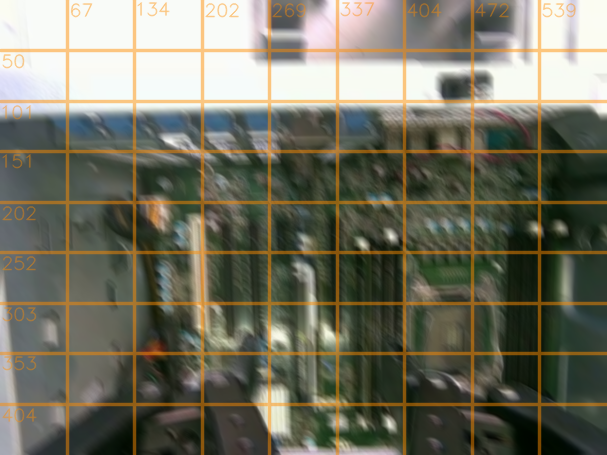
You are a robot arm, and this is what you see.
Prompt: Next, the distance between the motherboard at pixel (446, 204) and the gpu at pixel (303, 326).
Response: Around 15.4 centimetres.

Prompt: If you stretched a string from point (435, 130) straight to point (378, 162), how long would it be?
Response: 4.6 centimetres or so.

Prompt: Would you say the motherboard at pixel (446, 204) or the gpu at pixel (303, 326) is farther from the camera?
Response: I think the motherboard.

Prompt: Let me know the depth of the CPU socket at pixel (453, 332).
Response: Depth: 30.2 centimetres.

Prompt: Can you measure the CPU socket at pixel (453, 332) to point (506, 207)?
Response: Around 10.9 centimetres.

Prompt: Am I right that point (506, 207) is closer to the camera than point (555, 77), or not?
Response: No.

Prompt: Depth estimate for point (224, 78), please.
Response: Maybe 13.1 centimetres.

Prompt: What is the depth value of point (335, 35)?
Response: I'd estimate 28.9 centimetres.

